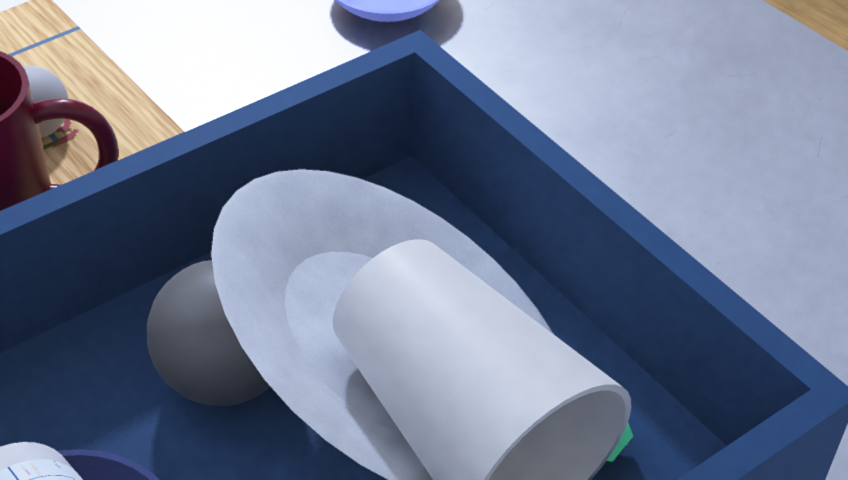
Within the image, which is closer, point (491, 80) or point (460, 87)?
point (460, 87)

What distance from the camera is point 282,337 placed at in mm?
586

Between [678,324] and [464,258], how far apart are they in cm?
11.6

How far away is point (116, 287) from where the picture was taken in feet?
2.285

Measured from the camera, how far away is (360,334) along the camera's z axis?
0.568m

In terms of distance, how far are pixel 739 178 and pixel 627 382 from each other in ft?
0.549

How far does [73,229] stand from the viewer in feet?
2.148

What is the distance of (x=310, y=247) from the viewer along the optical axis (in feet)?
2.121

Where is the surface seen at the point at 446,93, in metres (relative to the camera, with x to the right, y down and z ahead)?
(0.011, -0.075, 0.721)

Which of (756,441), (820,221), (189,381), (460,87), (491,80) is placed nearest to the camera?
(756,441)

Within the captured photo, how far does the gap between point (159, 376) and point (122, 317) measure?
4.3 cm

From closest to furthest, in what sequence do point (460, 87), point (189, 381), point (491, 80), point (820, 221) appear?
point (189, 381) → point (460, 87) → point (820, 221) → point (491, 80)

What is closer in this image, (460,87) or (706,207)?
(460,87)

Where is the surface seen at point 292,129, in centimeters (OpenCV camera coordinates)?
(-6.6, -5.5, 70.7)

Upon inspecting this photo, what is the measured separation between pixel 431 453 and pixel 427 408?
17 millimetres

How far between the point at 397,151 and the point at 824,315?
24.0cm

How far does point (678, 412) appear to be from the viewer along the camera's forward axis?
661 mm

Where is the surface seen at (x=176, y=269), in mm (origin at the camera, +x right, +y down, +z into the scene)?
(-125, 15, 715)

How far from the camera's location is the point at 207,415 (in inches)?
25.64

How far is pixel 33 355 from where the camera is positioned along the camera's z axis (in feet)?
2.209

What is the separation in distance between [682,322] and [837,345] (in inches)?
4.25

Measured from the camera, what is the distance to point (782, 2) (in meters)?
2.044

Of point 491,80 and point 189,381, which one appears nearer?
point 189,381
